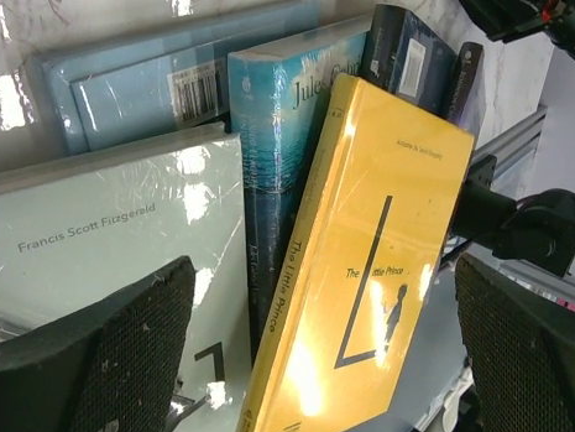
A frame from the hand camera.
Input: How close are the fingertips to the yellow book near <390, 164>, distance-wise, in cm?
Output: 13.0 cm
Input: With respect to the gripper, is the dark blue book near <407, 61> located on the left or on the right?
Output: right
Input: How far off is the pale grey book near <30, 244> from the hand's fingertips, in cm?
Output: 10.9 cm
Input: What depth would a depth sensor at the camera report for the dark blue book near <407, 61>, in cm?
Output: 28.6 cm
